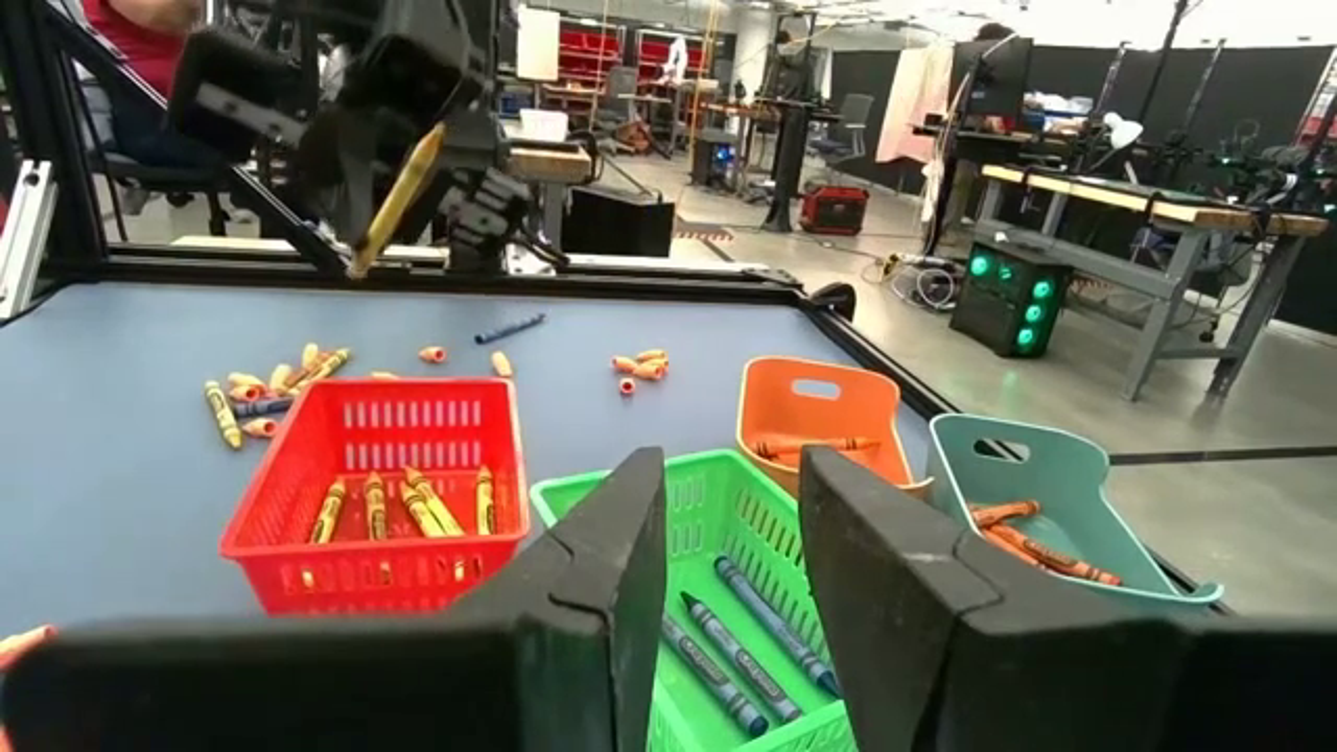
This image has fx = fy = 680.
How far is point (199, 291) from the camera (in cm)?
64.9
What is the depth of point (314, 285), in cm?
68.7
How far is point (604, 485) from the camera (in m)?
0.089
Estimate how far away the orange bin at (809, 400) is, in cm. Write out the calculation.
Physical size ≈ 10.3 cm
Edge pixels: (738, 429), (894, 421)
Apparent size = √((894 - 738)² + (429 - 421)²) = 156 px
Depth = focal length · physical size / apparent size = 680 · 10.3 / 156 = 44.9 cm
